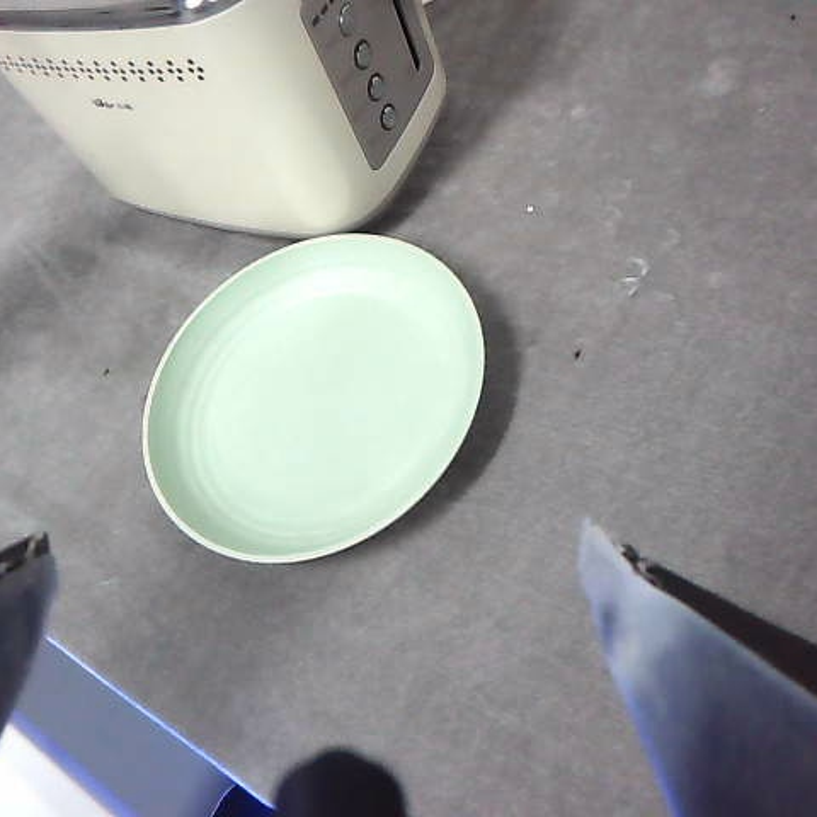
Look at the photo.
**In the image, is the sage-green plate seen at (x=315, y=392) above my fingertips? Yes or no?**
yes

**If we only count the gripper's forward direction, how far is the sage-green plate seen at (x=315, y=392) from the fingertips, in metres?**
roughly 0.290 metres

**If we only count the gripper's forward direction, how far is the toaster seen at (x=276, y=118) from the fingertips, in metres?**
roughly 0.298 metres

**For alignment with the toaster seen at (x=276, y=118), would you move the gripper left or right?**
left

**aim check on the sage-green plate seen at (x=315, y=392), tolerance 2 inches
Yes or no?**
no

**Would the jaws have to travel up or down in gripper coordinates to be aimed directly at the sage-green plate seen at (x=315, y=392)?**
down

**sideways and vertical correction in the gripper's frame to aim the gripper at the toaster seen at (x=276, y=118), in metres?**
left: 0.024 metres and up: 0.068 metres

